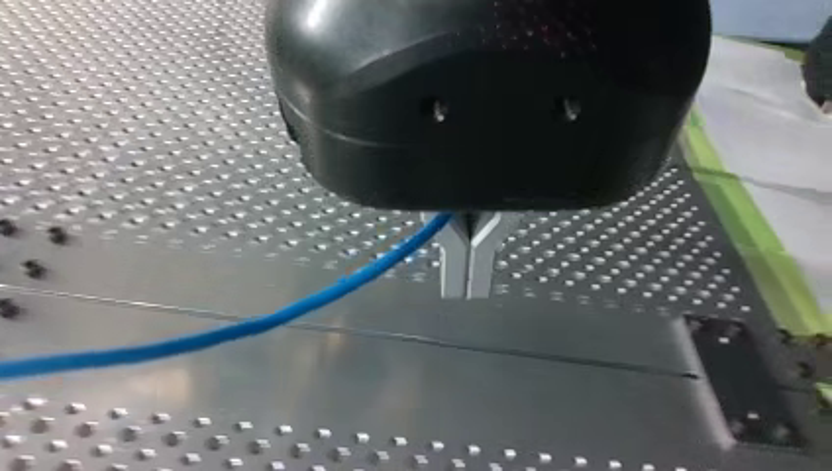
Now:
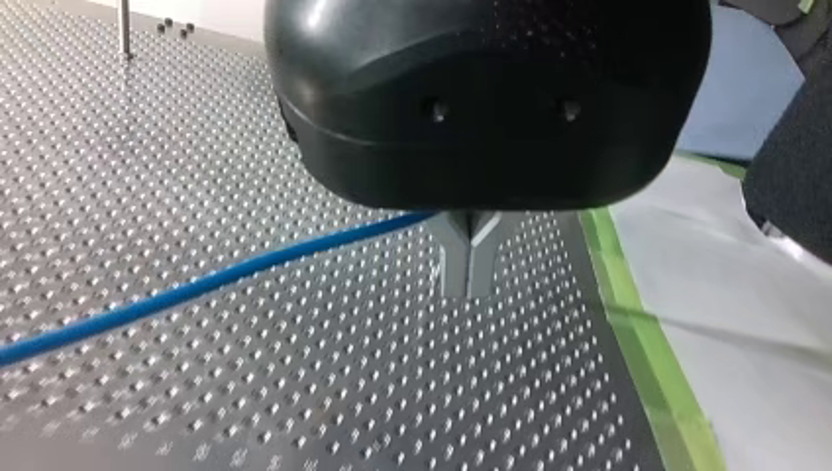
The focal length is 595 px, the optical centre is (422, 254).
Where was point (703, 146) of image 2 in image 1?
[763, 32]
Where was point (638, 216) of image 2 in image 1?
[711, 96]
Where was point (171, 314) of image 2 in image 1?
hidden
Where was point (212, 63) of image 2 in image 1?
out of view
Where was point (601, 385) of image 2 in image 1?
[699, 232]
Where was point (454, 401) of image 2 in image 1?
[578, 242]
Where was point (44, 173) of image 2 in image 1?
[188, 62]
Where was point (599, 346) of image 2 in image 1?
[692, 202]
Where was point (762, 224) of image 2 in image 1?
[822, 103]
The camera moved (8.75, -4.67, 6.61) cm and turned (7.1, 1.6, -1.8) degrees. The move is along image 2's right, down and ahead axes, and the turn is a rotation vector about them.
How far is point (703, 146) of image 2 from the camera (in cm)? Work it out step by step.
Same point in image 1: (763, 32)
Lens distortion: small
With the camera's turn undone = (763, 32) rotated by (-7.1, -1.6, 1.8) degrees = (735, 125)
Disparity in x = 735 − 703 = 32 px
Pixels from centre = 735 − 422 = 313 px
Depth = (focal length × move right − pixels from centre × move ahead) ÷ disparity = (595 × 8.75 − 313 × 6.61) ÷ 32 = (5206.25 − 2068.93) ÷ 32 = 3137.32 ÷ 32 = 98.0 cm
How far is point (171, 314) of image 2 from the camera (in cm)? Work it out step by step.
Same point in image 1: hidden, so can't triangulate
Estimated depth ≈ 40.5 cm
